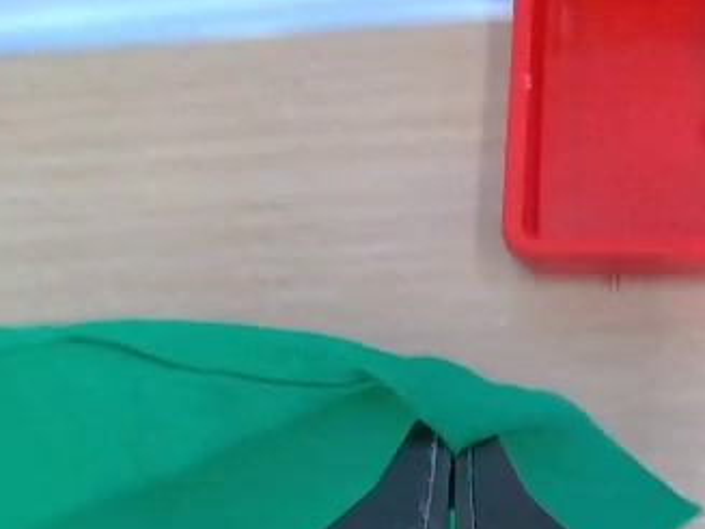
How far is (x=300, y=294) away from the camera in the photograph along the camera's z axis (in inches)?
24.48

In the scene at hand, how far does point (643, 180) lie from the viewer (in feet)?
1.945

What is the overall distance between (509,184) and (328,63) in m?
0.233

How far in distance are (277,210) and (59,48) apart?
10.49 inches

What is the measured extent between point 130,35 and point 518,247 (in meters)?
0.422

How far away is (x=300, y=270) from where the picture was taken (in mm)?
630

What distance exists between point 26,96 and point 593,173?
47.6 centimetres

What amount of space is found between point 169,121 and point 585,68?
1.090ft

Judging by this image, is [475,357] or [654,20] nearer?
[475,357]

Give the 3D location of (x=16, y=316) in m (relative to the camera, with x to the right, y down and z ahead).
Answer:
(-0.250, 0.041, 0.670)

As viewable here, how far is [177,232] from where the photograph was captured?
0.669m

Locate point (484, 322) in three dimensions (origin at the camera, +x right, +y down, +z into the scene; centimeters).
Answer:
(9.1, 4.0, 57.9)

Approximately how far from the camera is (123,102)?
73.3 centimetres

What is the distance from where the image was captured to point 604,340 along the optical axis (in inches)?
21.77

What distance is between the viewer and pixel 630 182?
595 mm

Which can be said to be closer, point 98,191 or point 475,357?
point 475,357

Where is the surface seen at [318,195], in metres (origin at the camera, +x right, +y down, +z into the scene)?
(-0.024, -0.051, 0.653)

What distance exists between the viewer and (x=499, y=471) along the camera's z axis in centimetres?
11.2

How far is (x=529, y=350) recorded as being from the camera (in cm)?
56.3

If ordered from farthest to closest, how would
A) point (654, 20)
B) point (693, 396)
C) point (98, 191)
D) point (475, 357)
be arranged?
point (98, 191), point (654, 20), point (475, 357), point (693, 396)

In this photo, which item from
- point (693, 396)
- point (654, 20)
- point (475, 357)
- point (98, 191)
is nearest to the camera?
point (693, 396)

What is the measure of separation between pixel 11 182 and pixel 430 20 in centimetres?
36.0

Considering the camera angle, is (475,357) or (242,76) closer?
(475,357)
